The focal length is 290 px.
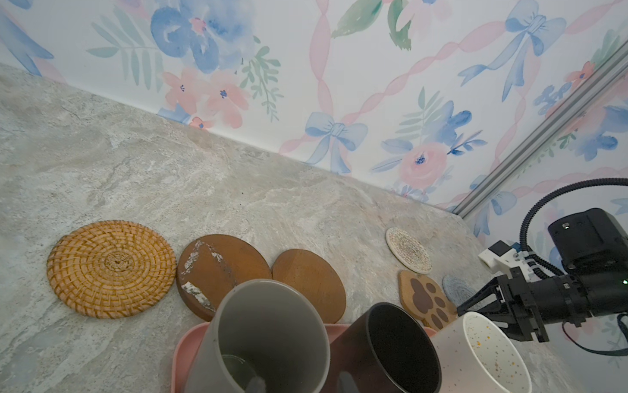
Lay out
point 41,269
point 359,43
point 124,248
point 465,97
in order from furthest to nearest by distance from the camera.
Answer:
point 465,97 → point 359,43 → point 124,248 → point 41,269

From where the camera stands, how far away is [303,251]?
0.41 meters

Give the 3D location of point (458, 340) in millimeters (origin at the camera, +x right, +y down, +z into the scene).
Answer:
(157, 148, 315)

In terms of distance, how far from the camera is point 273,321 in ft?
0.73

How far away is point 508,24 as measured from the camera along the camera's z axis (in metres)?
0.60

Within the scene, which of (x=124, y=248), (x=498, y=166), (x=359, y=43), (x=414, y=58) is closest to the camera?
(x=124, y=248)

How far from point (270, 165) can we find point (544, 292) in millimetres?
460

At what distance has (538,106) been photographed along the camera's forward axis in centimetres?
74.6

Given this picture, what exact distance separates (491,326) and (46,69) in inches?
27.61

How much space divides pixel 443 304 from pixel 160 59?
598 millimetres

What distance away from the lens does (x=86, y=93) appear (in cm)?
42.8

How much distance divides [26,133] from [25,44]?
167 millimetres

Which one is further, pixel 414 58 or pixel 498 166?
pixel 498 166

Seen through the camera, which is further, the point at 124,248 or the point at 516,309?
the point at 516,309

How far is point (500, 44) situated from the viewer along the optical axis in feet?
2.04

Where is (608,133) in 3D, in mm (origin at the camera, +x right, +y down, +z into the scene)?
(637, -124, 691)

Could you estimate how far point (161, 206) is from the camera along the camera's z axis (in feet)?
1.15

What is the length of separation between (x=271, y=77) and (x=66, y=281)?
0.42 m

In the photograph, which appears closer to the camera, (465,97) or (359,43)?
(359,43)

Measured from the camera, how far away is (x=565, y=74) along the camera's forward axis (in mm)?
704

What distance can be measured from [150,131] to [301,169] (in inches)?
10.84

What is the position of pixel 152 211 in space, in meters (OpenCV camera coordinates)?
(-0.196, 0.018, 0.338)

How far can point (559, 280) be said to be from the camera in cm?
41.9
